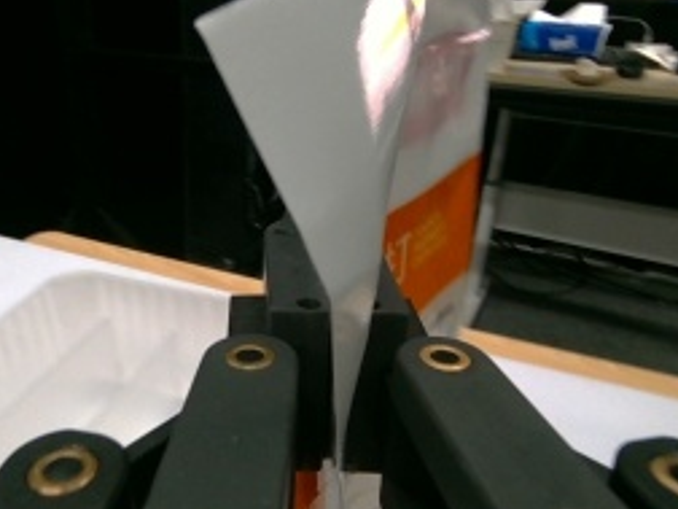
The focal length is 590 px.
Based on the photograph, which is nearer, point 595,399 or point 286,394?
point 286,394

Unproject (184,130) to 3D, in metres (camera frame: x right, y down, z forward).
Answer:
(-0.396, -0.316, 1.451)

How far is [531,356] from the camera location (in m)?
0.515

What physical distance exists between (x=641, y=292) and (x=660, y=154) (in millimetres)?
500

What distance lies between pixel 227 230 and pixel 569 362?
119.3 cm

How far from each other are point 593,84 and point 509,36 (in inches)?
7.22

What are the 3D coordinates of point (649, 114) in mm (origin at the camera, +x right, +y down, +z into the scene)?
(579, -265, 1176)

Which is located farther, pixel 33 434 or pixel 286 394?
pixel 33 434

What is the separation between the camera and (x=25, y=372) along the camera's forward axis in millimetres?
369

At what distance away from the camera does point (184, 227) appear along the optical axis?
62.43 inches

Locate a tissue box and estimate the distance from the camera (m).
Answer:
[560, 30], 1.258 m

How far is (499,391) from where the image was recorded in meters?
0.068

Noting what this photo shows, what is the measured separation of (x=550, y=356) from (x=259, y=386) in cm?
49.7

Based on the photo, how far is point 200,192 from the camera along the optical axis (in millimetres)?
1543

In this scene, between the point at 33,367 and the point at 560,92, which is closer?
the point at 33,367

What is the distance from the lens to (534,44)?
1281 mm

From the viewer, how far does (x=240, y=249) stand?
5.292 ft

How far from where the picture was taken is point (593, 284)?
1.975 metres
